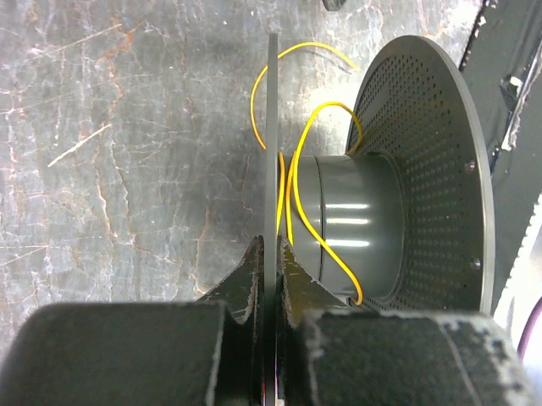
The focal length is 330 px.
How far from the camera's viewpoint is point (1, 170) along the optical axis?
0.986ft

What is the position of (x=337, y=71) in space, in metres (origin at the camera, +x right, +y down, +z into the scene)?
(0.056, -0.122, 0.305)

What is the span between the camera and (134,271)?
0.314m

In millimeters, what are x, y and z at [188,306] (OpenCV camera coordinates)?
(-9, 11, 34)

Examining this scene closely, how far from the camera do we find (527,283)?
329 millimetres

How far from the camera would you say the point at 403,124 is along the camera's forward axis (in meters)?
0.157

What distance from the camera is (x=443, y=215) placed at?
12.4cm

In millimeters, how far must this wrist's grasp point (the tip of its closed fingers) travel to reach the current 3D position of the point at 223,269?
180

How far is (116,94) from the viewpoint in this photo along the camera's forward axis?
0.299 m

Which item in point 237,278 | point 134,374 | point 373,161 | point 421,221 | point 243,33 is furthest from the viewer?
point 243,33

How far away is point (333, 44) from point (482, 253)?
10.19 inches

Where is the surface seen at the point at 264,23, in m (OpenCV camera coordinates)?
(-0.011, -0.164, 0.299)

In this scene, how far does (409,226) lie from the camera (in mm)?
152

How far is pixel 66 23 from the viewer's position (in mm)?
292

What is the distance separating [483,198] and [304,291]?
0.210 feet

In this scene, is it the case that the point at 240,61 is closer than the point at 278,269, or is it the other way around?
the point at 278,269

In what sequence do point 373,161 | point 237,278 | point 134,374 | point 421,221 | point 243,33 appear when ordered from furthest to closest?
point 243,33, point 373,161, point 421,221, point 237,278, point 134,374

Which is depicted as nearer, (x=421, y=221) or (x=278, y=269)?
(x=278, y=269)

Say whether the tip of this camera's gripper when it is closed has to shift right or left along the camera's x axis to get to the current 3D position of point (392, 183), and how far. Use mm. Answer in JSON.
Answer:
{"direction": "right", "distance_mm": 61}

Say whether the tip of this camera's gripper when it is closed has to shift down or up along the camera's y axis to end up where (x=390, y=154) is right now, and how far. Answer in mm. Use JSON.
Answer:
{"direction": "up", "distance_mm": 45}

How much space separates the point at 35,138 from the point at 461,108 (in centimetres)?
34.0

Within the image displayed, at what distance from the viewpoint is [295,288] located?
89mm

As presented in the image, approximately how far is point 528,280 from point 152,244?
1.221 feet

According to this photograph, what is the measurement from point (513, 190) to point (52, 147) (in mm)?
435

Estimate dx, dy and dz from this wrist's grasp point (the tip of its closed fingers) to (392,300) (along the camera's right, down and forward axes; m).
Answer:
(0.061, 0.029, 0.017)

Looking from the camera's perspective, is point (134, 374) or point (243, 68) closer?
point (134, 374)

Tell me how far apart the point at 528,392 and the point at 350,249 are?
0.443ft
